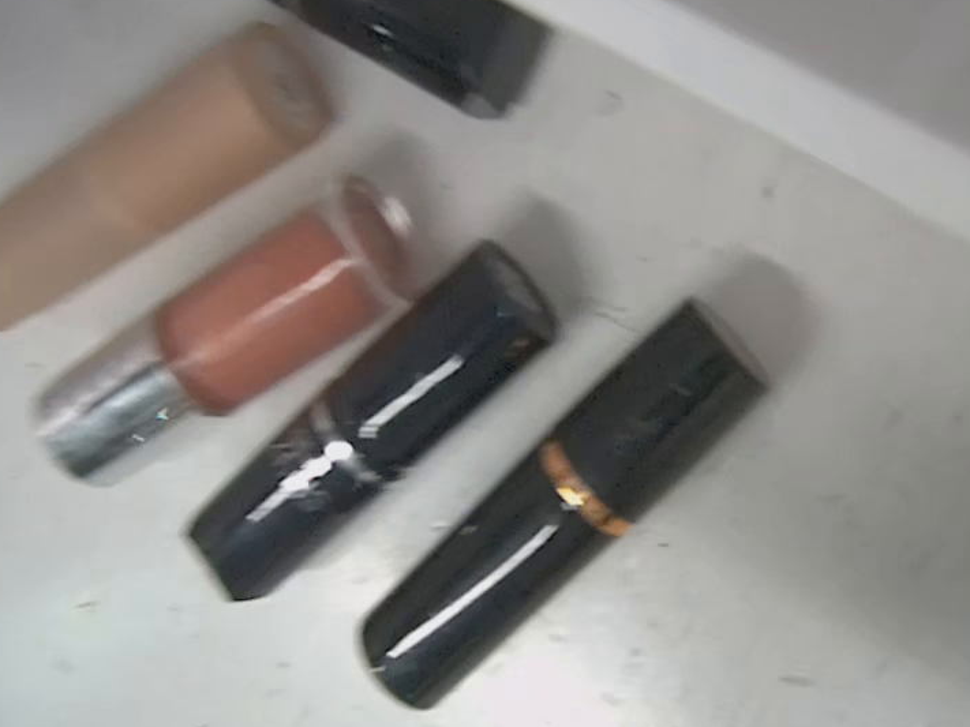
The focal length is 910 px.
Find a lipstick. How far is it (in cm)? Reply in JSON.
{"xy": [680, 386], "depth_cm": 13.4}
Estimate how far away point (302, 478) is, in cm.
15.5
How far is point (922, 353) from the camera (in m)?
0.138
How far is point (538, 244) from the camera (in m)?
0.155
